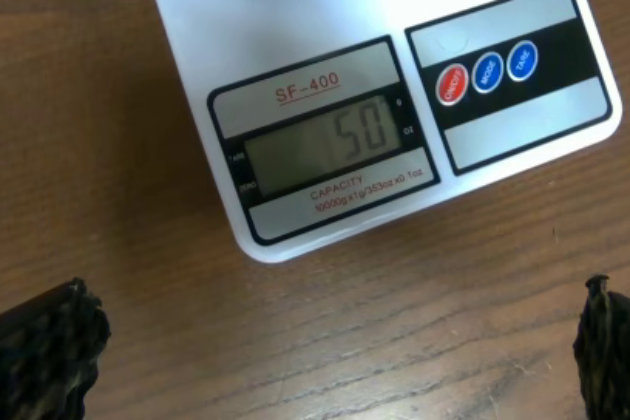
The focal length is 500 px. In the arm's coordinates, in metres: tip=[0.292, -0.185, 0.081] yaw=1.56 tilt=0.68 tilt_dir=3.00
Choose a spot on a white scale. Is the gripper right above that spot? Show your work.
White scale: at (394, 65)
Where the gripper would land: (316, 287)
Offset right in the picture ≈ 0.024 m
Offset up in the picture ≈ 0.076 m
Picture right, in the arm's axes = (cos(yaw), sin(yaw)) = (cos(1.56), sin(1.56)) = (0.011, 1.000)
Picture up, in the arm's axes = (-sin(yaw), cos(yaw)) = (-1.000, 0.011)
Move = offset right * picture right + offset up * picture up = 0.024 * (0.011, 1.000) + 0.076 * (-1.000, 0.011) = (-0.076, 0.025) m
New position = tip + move = (0.292, -0.185) + (-0.076, 0.025) = (0.216, -0.160) m
Distance to move = sqrt((-0.076)^2 + 0.025^2) = 0.080 m
Lined up (within 0.02 m)? 0.080 >= 0.02, so no
